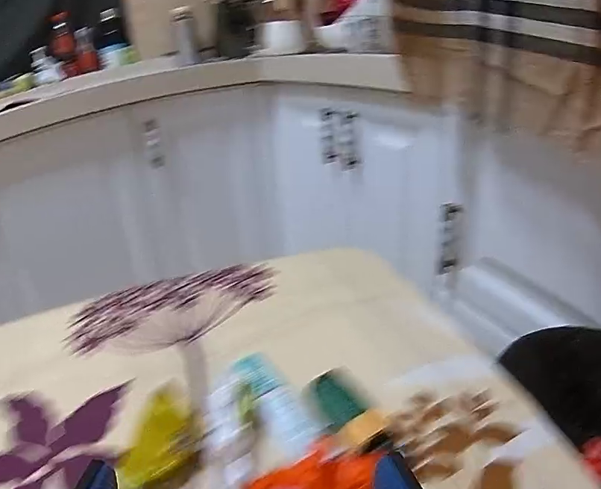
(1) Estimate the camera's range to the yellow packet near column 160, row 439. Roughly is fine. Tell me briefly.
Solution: Around 19 cm.
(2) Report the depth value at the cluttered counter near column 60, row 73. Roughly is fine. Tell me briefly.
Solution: Roughly 132 cm from the viewpoint.
